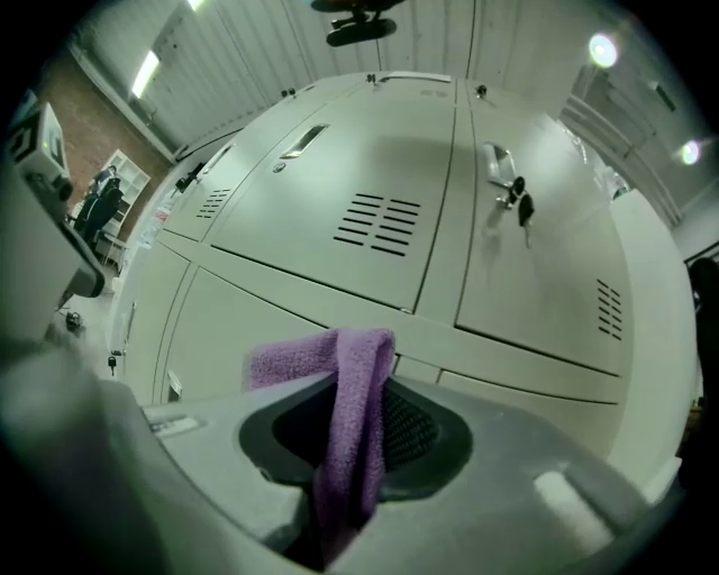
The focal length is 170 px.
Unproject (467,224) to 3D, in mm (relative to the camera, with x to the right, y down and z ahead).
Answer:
(98, -58, 134)

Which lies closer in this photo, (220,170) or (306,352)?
(306,352)

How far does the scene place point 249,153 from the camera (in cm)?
25.3

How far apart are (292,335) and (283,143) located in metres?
0.330

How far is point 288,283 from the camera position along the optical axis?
14.3 cm

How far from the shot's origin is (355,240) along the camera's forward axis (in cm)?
14.5

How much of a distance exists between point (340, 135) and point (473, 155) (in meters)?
0.195

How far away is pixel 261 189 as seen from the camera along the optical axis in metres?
0.197

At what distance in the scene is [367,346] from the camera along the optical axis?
92mm

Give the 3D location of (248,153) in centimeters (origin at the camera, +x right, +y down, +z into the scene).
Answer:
(-22.8, -27.4, 25.5)

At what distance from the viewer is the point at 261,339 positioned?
131 mm

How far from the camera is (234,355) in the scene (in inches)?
5.14

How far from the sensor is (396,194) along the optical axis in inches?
6.10

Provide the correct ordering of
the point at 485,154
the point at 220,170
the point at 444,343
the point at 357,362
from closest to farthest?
the point at 357,362
the point at 444,343
the point at 485,154
the point at 220,170

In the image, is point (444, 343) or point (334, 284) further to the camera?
point (334, 284)

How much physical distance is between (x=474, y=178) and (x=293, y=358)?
25.4cm

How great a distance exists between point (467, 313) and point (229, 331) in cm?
20.9
